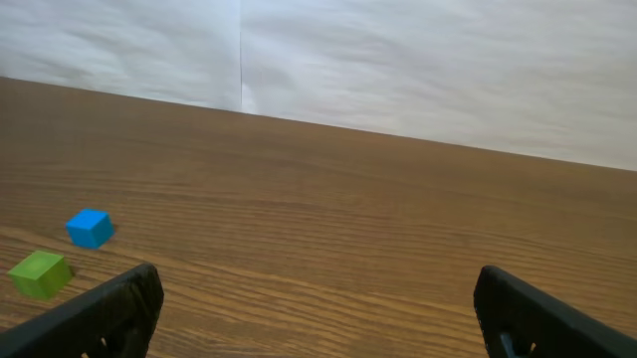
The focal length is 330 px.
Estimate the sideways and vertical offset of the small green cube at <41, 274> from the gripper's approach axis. left 22.3 centimeters, down 11.4 centimeters
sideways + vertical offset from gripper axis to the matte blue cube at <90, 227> left 22.3 centimeters, down 11.2 centimeters
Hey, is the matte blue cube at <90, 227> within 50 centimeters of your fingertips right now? yes
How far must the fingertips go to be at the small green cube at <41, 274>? 27.6 centimeters
